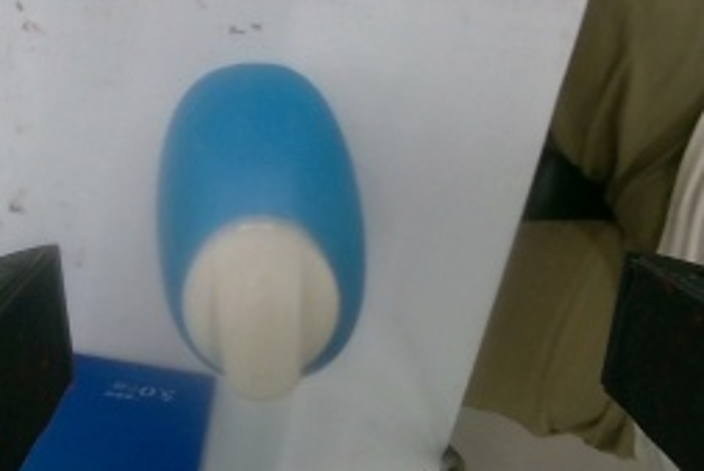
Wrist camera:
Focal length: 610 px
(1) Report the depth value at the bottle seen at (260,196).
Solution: roughly 13.5 cm
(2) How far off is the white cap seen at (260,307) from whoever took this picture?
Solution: roughly 11.6 cm
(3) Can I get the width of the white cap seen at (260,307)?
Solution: roughly 3.4 cm
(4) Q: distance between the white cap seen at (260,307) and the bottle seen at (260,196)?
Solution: roughly 2.9 cm
